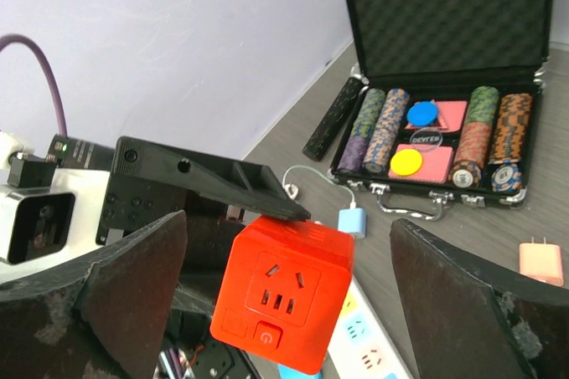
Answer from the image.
First claim: the small white power strip at (362, 352) is not nearer the camera than the red plug at (291, 260). Second claim: the red plug at (291, 260) is not nearer the camera than the small white power strip at (362, 352). Which is mistaken, the second claim or the first claim?

the second claim

With equal real widths, which would appear narrower in the image: the small white power strip at (362, 352) or the red plug at (291, 260)?

the small white power strip

